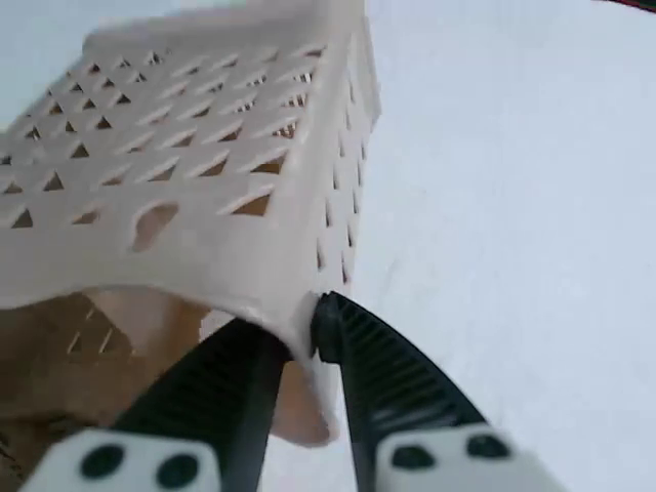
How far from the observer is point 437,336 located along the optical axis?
257mm

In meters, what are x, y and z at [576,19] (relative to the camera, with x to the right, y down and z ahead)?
(0.173, -0.162, 0.332)

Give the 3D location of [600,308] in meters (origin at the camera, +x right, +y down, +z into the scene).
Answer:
(0.153, 0.036, 0.269)

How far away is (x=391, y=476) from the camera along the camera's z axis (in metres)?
0.073

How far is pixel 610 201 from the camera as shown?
29.0cm

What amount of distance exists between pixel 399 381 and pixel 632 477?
22.3 centimetres

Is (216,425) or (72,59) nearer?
(216,425)

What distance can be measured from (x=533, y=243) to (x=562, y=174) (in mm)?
52

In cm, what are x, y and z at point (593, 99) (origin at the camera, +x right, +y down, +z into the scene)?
(17.4, -9.9, 31.2)

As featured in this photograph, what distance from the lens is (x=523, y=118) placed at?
304 mm

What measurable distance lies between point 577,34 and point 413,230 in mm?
195

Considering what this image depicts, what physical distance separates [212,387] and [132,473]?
0.083 feet

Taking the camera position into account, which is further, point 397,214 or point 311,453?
point 397,214

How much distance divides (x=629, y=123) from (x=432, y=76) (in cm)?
13.5

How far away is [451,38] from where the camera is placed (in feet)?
1.047

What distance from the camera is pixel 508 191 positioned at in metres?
0.287

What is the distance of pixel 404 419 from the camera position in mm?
86

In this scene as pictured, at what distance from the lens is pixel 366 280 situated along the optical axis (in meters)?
0.262

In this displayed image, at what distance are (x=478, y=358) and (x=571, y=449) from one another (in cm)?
6.5

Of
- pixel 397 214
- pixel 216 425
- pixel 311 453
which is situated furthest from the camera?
pixel 397 214

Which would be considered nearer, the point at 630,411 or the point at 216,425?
the point at 216,425

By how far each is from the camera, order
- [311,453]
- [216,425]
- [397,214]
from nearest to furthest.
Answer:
1. [216,425]
2. [311,453]
3. [397,214]

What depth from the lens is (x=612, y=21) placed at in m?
0.334
